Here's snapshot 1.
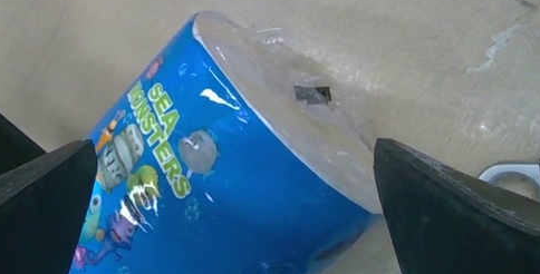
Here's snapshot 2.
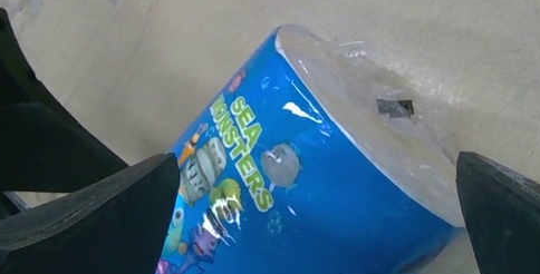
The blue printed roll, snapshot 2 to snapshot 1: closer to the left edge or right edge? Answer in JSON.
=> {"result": "left edge"}
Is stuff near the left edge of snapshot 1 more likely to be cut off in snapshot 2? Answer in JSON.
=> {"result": "no"}
